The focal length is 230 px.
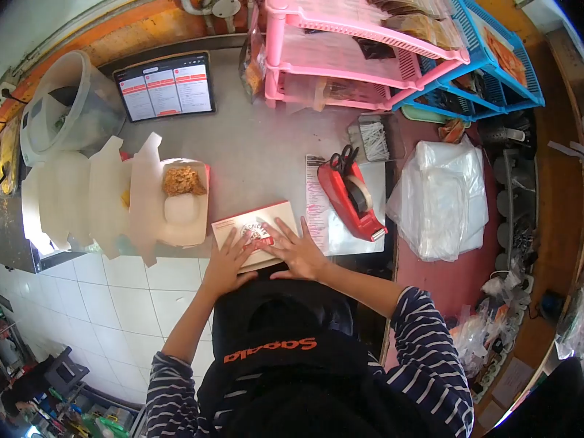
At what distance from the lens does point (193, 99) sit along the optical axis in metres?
0.440

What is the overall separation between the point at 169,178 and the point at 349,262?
99.2cm

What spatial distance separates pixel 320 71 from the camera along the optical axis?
322mm

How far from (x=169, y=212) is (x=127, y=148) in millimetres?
225

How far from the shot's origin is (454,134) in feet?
1.629

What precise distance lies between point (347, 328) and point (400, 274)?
271 millimetres

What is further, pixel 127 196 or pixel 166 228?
pixel 166 228

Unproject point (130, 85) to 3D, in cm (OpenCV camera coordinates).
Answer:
(-38.0, -31.7, 35.8)

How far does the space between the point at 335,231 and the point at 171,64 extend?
599 millimetres

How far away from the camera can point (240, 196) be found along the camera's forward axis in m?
0.536

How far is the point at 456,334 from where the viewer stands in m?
0.524

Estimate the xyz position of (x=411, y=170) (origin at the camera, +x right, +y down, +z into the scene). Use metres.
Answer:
(0.316, -0.126, 0.525)

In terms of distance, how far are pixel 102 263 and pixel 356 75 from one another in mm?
1822

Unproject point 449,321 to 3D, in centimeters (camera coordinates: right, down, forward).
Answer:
(54.5, 35.0, 57.2)

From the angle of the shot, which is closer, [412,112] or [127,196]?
[127,196]

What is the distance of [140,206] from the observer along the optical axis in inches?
16.32

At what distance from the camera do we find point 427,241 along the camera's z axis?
53.9 cm

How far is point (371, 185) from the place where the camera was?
580 mm

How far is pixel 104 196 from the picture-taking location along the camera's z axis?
1.119ft

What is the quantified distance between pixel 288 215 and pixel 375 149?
28.9 centimetres
